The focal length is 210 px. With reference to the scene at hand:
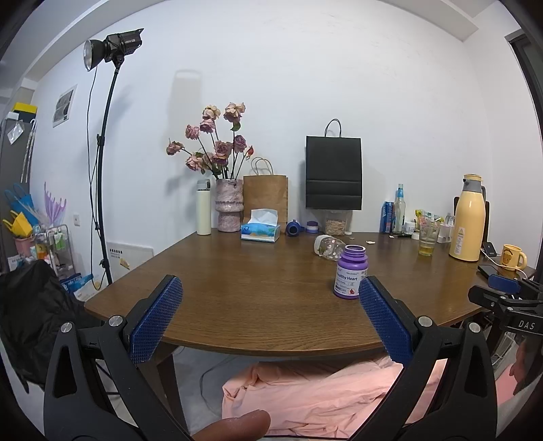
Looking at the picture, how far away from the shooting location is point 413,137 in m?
0.934

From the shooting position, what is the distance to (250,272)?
50.4cm

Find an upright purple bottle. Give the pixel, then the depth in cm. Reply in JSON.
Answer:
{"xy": [350, 276], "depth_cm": 36.5}

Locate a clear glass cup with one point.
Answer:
[328, 247]

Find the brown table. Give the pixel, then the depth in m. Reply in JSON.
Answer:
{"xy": [255, 295], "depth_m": 0.390}

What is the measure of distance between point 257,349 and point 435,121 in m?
1.486

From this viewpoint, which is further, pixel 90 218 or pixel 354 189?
pixel 90 218

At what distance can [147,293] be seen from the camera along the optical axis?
0.348 metres

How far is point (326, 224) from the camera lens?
942 millimetres

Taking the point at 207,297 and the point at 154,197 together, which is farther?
the point at 154,197

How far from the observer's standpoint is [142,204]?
105.7 centimetres

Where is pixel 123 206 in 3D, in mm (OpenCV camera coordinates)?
(-910, -68, 1064)

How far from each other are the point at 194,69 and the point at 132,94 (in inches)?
18.05

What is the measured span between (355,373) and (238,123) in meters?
0.819

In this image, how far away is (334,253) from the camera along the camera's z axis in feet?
1.914

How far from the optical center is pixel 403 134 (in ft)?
3.072

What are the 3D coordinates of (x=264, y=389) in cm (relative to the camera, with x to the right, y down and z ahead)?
(-0.7, 26.3, 23.8)

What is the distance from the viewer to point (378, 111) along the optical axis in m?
0.926

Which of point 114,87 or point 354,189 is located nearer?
point 354,189

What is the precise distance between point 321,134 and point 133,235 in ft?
4.015
